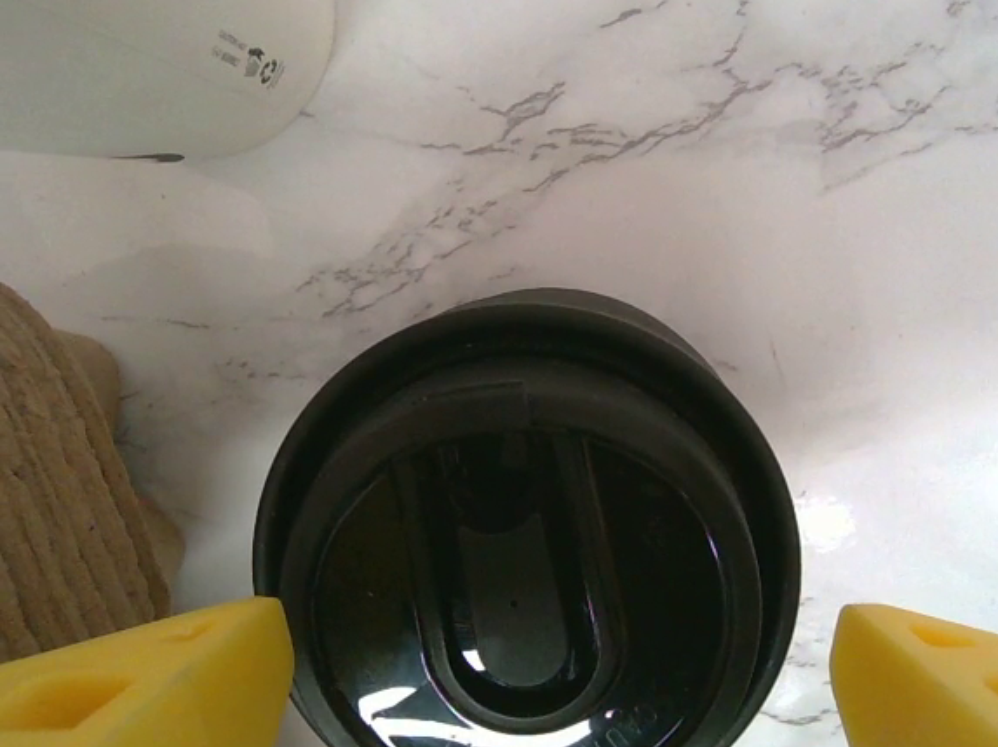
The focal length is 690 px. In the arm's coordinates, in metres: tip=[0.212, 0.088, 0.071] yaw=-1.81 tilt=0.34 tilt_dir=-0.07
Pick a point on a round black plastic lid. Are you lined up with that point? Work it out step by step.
Round black plastic lid: at (523, 558)
Spot straight below the gripper: (561, 625)
Gap right in the image ≈ -0.005 m
Gap up in the image ≈ 0.009 m
Image right, in the arm's axes = (cos(yaw), sin(yaw)) = (cos(-1.81), sin(-1.81)) = (-0.237, -0.972)
Image up, in the arm's axes = (-sin(yaw), cos(yaw)) = (0.972, -0.237)
Move = gap right × image right + gap up × image up = -0.005 × (-0.237, -0.972) + 0.009 × (0.972, -0.237) = (0.010, 0.003) m
New position = tip + move = (0.212, 0.088) + (0.010, 0.003) = (0.222, 0.091) m
Distance to move = √(0.010² + 0.003²) = 0.010 m
Lined up (within 0.02 m)? 0.010 < 0.02, so yes
